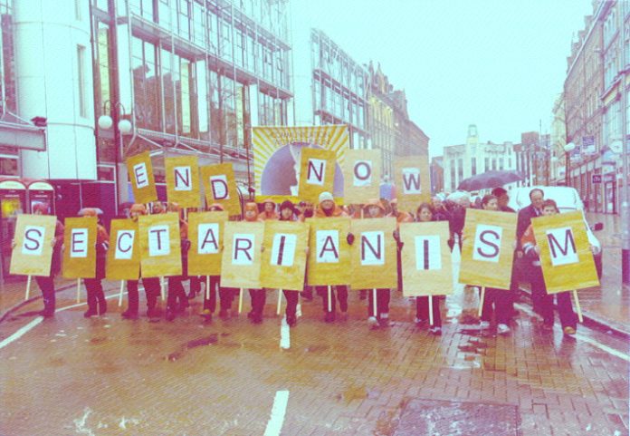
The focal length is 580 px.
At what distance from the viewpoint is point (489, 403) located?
16.2ft

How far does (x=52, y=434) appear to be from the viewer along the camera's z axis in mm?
4527

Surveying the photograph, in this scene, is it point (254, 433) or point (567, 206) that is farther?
point (567, 206)

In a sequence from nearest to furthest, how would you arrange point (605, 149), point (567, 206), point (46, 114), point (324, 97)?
point (567, 206) → point (46, 114) → point (605, 149) → point (324, 97)

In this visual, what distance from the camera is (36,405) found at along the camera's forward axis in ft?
17.1

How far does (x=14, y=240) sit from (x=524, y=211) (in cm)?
833

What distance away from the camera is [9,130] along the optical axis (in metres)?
15.1

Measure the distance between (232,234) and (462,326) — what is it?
3612 millimetres

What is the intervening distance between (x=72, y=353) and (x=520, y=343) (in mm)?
5387

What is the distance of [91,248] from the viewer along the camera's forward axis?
380 inches

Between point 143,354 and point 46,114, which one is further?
point 46,114

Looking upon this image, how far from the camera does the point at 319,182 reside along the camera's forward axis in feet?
33.3

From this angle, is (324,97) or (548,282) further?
(324,97)

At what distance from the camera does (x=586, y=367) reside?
5.89 metres

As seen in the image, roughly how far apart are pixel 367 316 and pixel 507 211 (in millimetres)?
2600

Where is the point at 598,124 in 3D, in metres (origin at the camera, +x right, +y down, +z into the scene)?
(21.80, -7.16, 44.88)

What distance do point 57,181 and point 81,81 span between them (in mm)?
3792

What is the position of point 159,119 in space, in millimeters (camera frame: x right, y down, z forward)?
(-6735, -4280, 25344)

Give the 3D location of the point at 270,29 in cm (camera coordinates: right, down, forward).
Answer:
(-275, -1155, 3584)

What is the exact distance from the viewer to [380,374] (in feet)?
19.4

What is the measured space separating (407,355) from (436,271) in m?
1.52

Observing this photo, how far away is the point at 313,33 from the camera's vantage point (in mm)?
45188

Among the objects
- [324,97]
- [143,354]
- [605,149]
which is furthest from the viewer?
[324,97]
